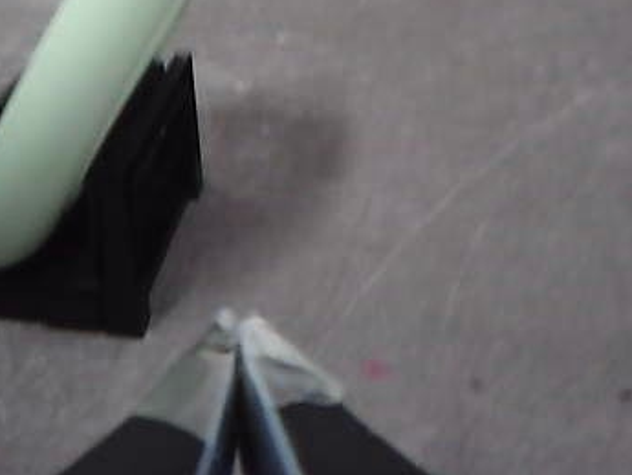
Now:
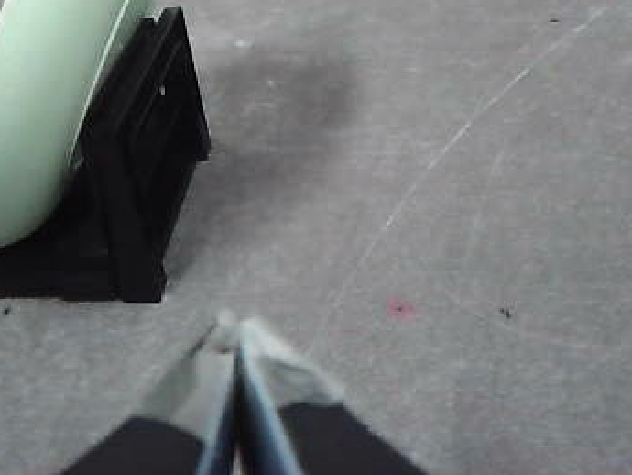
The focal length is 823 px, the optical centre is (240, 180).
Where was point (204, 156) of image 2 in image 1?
[195, 196]
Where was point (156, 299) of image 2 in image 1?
[140, 335]
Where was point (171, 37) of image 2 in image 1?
[178, 85]
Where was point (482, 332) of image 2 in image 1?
[452, 402]
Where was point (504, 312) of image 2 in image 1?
[474, 384]
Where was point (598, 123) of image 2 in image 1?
[576, 207]
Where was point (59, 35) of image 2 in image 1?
[83, 81]
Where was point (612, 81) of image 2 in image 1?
[593, 167]
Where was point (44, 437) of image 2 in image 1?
[19, 463]
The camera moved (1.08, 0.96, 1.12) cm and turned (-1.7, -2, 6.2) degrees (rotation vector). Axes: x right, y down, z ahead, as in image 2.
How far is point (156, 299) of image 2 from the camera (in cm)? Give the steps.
In image 1: (140, 335)
Lens distortion: small
Without the rotation = (140, 335) rotated by (1.7, 2, -6.2) degrees = (185, 318)
Disparity in x = 185 - 156 = 29 px
Pixels from centre = 185 - 240 = -55 px
Depth = (focal length × move right - pixels from centre × move ahead) / disparity = (823 × 1.08 - (-55) × 1.12) / 29 = (888.84 - (-61.6)) / 29 = 950.44 / 29 = 32.8 cm
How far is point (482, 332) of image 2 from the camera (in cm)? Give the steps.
In image 1: (452, 402)
Lens distortion: small
Without the rotation = (452, 402) rotated by (1.7, 2, -6.2) degrees = (503, 352)
Disparity in x = 503 - 482 = 21 px
Pixels from centre = 503 - 240 = 263 px
Depth = (focal length × move right - pixels from centre × move ahead) / disparity = (823 × 1.08 - 263 × 1.12) / 21 = (888.84 - 294.56) / 21 = 594.28 / 21 = 28.3 cm
